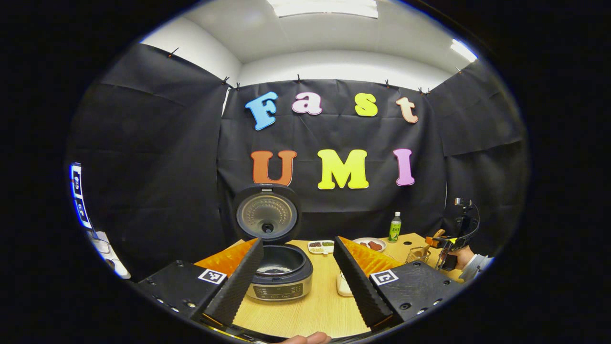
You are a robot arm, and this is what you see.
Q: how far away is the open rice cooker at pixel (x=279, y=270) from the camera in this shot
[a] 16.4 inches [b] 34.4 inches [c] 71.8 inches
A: [a]
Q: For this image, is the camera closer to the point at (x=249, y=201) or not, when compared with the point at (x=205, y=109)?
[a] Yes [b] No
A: [a]
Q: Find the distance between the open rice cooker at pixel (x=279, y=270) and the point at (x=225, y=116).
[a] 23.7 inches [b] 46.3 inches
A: [b]
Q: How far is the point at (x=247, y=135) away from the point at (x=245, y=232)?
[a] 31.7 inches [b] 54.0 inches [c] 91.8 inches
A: [a]
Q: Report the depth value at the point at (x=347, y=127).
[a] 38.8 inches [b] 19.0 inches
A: [a]
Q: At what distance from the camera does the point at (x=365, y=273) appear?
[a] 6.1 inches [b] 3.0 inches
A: [b]
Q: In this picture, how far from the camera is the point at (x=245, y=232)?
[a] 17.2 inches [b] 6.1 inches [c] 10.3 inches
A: [a]
